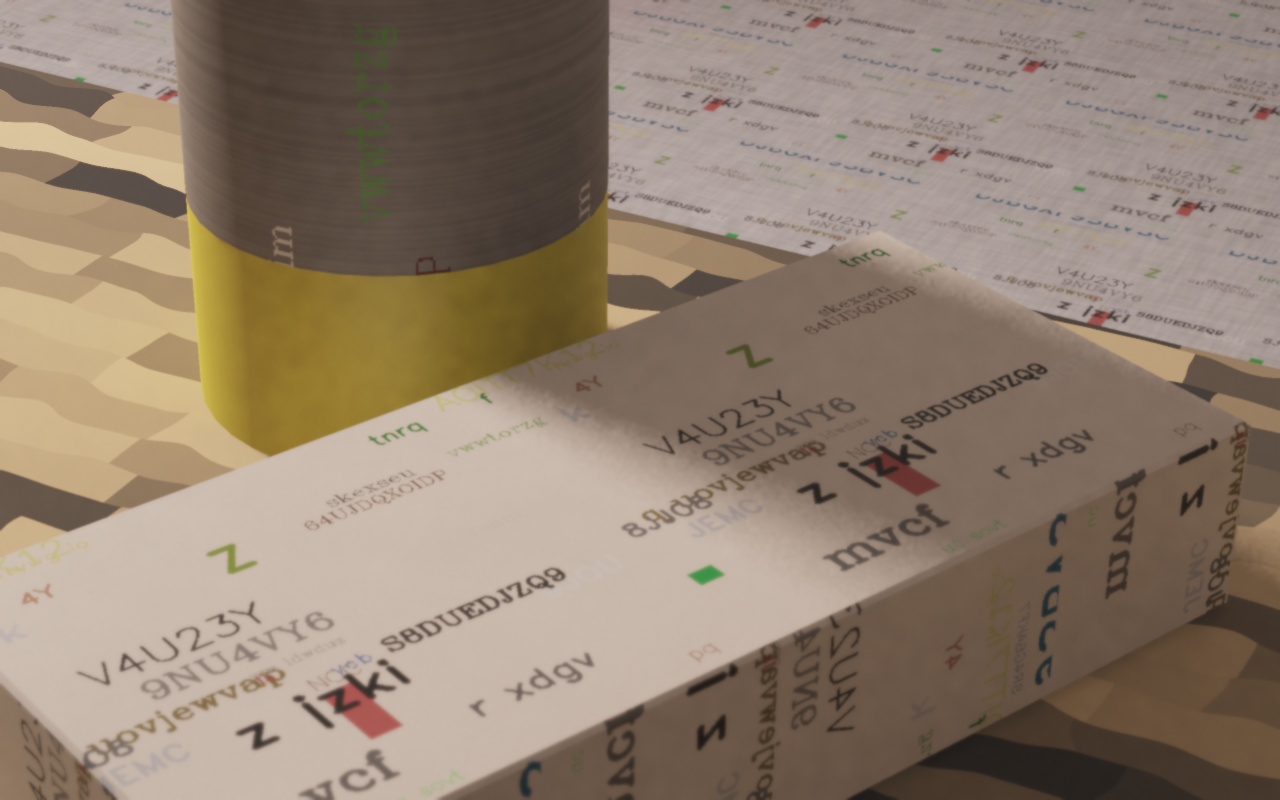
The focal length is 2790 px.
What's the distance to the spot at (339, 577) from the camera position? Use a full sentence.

The estimated depth of the spot at (339, 577) from the camera is 40.2 centimetres.

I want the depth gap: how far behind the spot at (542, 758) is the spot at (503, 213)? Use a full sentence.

The front-to-back separation from the spot at (542, 758) back to the spot at (503, 213) is 10.7 centimetres.

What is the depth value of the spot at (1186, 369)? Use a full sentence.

From where the picture was taken, the spot at (1186, 369) is about 52.9 centimetres away.

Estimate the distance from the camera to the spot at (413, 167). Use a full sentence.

In this image, the depth of the spot at (413, 167) is roughly 46.3 centimetres.

